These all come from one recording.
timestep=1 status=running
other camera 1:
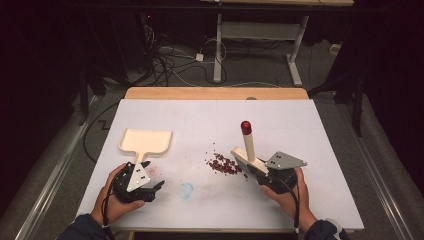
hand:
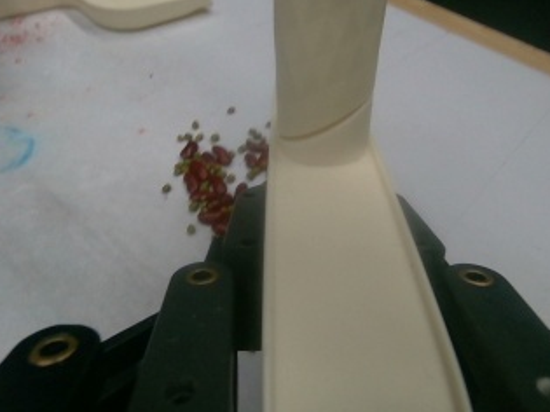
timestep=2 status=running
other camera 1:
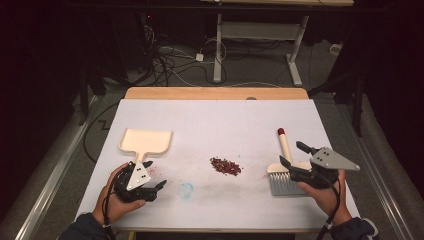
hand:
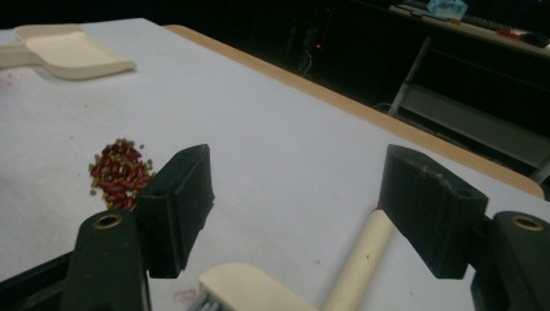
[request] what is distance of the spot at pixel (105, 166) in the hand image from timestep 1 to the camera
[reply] The range from the camera to the spot at pixel (105, 166) in the hand image from timestep 1 is 22.1 centimeters.
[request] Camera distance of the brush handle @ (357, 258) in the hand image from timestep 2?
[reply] The camera depth at the brush handle @ (357, 258) in the hand image from timestep 2 is 22.9 centimeters.
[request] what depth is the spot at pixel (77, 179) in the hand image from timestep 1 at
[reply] The spot at pixel (77, 179) in the hand image from timestep 1 is at a depth of 21.4 centimeters.
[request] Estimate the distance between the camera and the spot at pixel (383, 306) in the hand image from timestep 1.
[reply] The estimated depth of the spot at pixel (383, 306) in the hand image from timestep 1 from the camera is 7.0 centimeters.
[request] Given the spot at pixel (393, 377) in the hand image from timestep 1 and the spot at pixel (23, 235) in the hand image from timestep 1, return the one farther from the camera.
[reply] Measured from the camera, the farther of the spot at pixel (393, 377) in the hand image from timestep 1 and the spot at pixel (23, 235) in the hand image from timestep 1 is the spot at pixel (23, 235) in the hand image from timestep 1.
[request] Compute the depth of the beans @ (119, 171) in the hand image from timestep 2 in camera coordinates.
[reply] Measured from the camera, the beans @ (119, 171) in the hand image from timestep 2 is 25.6 centimeters away.
